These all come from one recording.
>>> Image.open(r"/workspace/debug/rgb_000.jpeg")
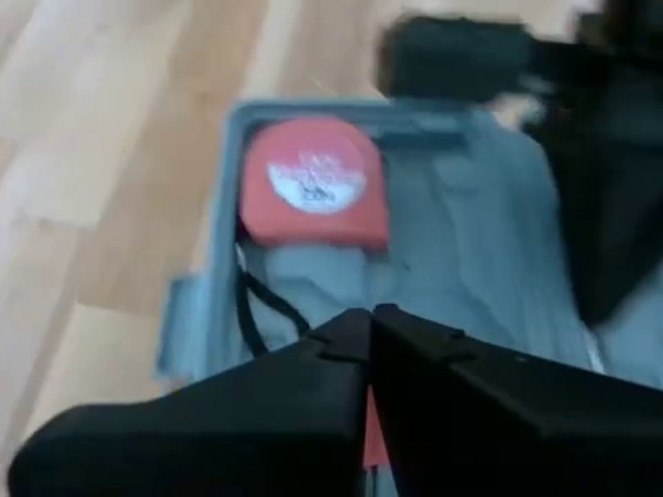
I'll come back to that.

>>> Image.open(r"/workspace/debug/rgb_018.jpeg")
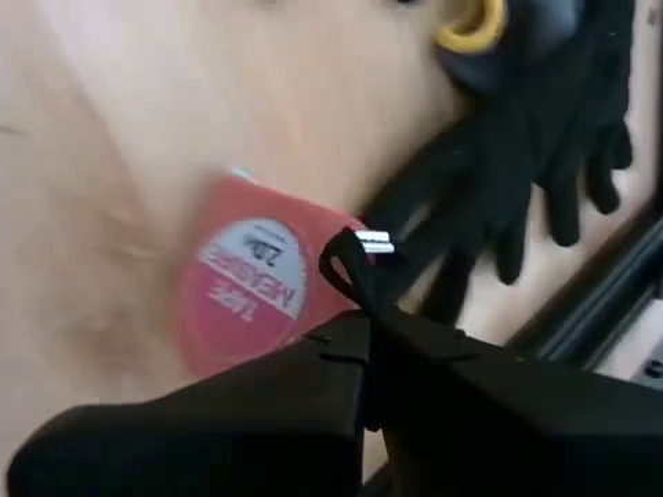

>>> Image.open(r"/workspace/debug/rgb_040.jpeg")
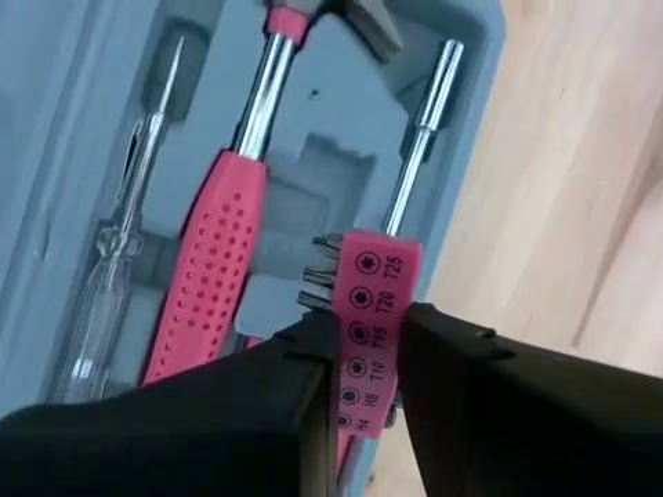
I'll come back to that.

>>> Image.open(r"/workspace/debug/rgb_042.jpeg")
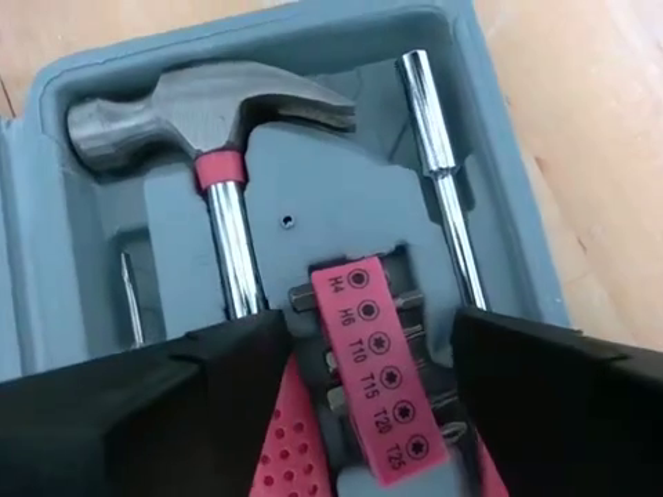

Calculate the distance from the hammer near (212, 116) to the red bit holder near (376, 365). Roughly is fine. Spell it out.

three inches

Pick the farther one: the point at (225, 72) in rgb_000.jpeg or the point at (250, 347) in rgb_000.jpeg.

the point at (225, 72) in rgb_000.jpeg

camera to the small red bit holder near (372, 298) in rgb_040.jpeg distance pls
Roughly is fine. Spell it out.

four inches

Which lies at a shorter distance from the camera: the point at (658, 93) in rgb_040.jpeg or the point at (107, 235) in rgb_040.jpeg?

the point at (107, 235) in rgb_040.jpeg

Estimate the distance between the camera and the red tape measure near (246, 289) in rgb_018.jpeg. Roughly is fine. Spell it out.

five inches

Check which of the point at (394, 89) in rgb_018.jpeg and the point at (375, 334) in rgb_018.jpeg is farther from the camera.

the point at (394, 89) in rgb_018.jpeg

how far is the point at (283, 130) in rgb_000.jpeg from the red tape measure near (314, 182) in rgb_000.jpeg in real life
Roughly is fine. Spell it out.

one inch

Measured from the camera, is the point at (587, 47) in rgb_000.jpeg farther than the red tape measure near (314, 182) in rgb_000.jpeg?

no

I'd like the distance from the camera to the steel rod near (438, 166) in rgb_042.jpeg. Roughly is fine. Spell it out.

four inches

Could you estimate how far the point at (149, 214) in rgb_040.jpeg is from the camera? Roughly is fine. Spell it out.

six inches

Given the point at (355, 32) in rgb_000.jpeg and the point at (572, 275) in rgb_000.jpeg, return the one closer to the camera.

the point at (572, 275) in rgb_000.jpeg

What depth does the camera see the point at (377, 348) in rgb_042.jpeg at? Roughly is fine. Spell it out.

four inches

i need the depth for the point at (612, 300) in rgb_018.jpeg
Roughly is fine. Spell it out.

thirteen inches

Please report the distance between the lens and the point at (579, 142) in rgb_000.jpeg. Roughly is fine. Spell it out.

five inches

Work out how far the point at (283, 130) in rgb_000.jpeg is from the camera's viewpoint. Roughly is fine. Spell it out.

seven inches

